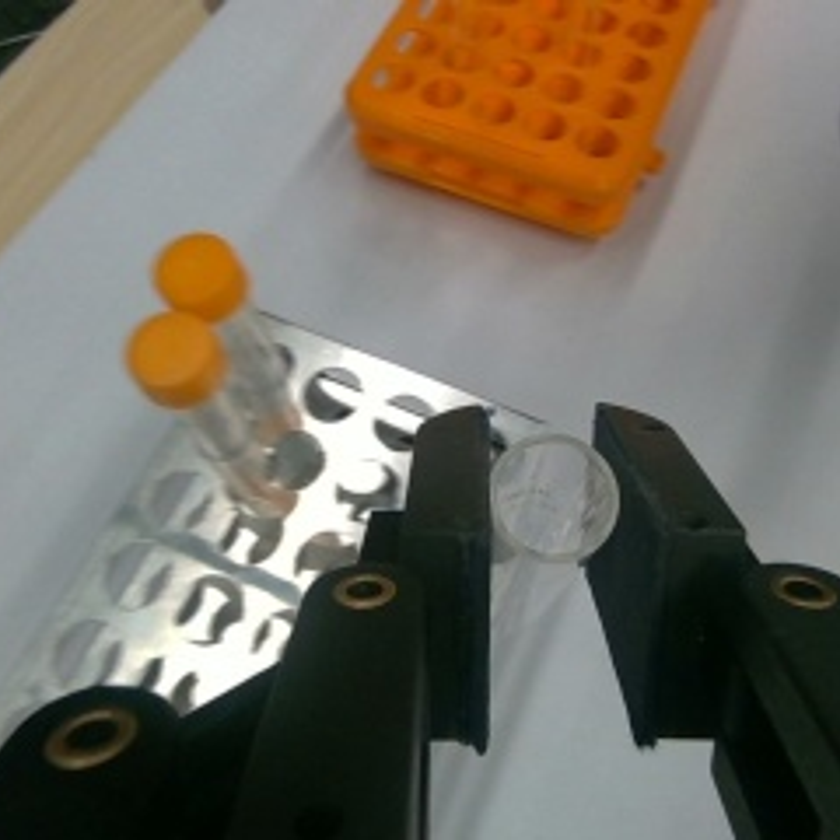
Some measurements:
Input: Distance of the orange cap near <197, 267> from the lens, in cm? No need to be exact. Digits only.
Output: 18
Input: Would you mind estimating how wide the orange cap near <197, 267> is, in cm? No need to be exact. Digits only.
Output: 2
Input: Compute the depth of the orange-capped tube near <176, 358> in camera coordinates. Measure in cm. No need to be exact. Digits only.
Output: 17
